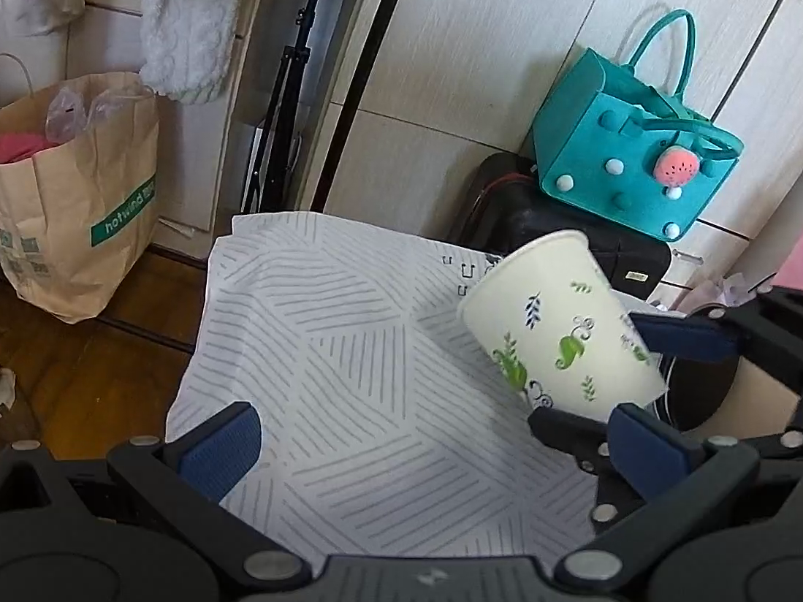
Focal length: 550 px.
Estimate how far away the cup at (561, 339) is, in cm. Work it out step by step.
Physical size ≈ 6.1 cm
Opposite edges: (503, 374), (623, 304)
Size in pixels = √((623 - 503)² + (374 - 304)²) = 139 px
Depth = focal length × physical size / size in pixels = 550 × 6.1 / 139 = 24.1 cm
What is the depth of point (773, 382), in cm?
23.4
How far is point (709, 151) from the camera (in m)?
0.738
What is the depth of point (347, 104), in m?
0.650
